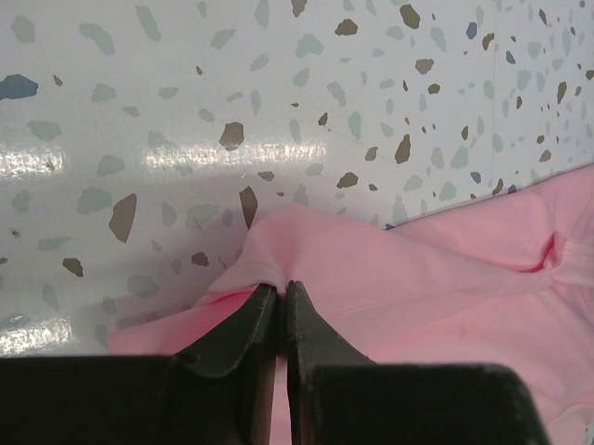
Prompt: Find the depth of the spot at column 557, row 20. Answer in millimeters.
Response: Around 363mm

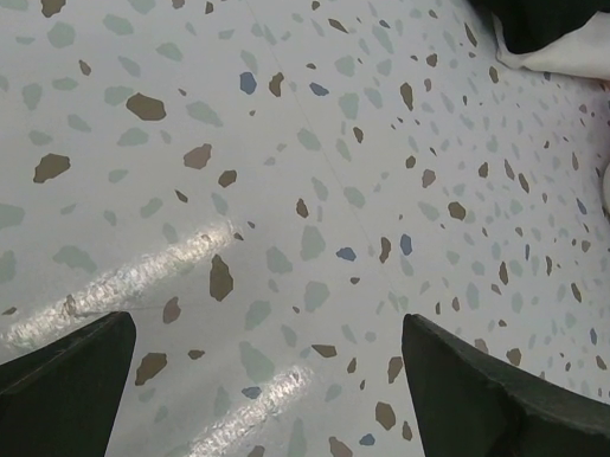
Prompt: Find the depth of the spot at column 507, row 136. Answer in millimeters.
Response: Around 453mm

